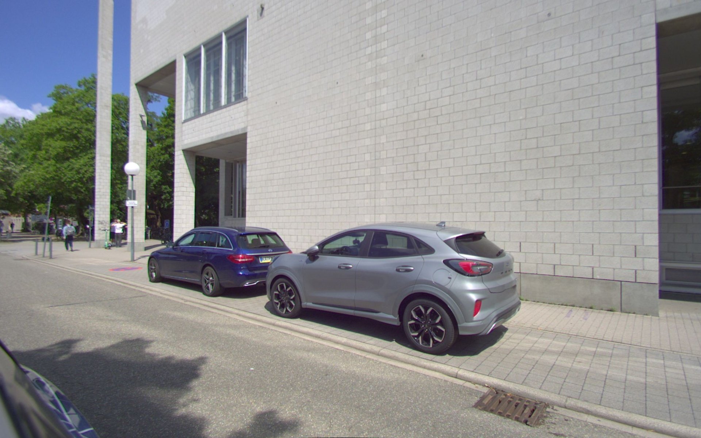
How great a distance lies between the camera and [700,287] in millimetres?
7643

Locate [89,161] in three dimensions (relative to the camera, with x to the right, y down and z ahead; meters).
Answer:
(-19.82, -4.20, 28.21)

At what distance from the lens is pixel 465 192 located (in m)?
7.93

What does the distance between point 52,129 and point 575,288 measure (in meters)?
36.2

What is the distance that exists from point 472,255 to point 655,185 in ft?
13.3

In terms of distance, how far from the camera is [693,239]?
7514 millimetres

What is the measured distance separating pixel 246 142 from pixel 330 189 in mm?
5858

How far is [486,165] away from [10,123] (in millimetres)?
76395

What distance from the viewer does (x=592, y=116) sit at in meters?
6.52

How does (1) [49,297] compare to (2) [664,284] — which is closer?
(2) [664,284]

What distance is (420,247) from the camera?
4.61m

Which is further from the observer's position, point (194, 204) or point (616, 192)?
point (194, 204)

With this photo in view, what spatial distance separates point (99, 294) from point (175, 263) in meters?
1.64

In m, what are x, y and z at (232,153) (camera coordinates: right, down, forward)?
(-5.12, -2.83, 16.50)

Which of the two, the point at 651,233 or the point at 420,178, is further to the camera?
the point at 420,178

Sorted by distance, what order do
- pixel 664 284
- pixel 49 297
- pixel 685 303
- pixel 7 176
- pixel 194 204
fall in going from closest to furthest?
pixel 664 284 < pixel 685 303 < pixel 49 297 < pixel 194 204 < pixel 7 176

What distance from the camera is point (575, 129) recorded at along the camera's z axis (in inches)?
261

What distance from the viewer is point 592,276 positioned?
6404 mm

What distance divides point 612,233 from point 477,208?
2381mm

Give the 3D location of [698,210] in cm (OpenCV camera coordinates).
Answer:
(726, -16, 747)

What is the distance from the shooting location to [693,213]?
24.6ft

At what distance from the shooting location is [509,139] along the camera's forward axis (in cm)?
738

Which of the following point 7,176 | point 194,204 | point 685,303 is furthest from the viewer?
point 7,176
